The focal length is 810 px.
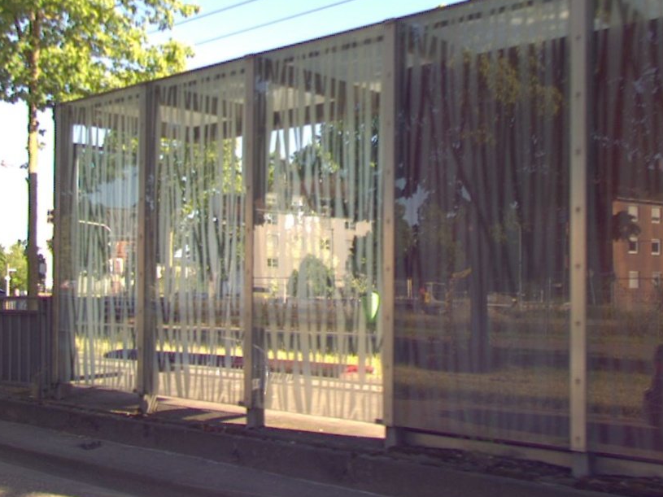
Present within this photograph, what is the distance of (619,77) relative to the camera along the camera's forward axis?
4592 mm

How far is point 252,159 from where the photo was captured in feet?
19.4

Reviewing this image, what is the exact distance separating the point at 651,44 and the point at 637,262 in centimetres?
113

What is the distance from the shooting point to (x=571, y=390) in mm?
4636

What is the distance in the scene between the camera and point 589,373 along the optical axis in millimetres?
4447

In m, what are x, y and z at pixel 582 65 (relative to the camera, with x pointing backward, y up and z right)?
(-4.60, 0.96, 1.35)

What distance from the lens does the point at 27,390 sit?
7.87m

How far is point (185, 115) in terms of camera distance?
6412mm

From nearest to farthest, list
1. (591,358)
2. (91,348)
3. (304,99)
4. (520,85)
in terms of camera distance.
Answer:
(591,358), (520,85), (304,99), (91,348)

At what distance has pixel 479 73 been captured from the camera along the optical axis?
505 centimetres

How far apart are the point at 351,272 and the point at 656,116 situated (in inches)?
78.9

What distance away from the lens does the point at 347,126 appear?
538 centimetres

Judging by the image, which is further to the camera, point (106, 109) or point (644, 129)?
point (106, 109)

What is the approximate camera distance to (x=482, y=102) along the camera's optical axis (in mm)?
4999

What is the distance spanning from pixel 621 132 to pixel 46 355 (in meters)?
5.25

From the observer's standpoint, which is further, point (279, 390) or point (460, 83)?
point (279, 390)

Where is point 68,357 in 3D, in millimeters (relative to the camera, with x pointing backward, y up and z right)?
(-7303, -982, -2443)

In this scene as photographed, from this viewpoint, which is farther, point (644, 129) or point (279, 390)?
point (279, 390)

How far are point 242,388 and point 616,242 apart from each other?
4302 millimetres

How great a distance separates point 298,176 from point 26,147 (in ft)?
14.2

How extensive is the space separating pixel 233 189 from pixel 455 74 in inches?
73.5

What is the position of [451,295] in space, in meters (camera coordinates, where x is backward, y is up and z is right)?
(-5.08, -0.29, 0.73)

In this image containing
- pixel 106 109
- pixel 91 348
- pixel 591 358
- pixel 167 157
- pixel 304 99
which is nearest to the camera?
pixel 591 358
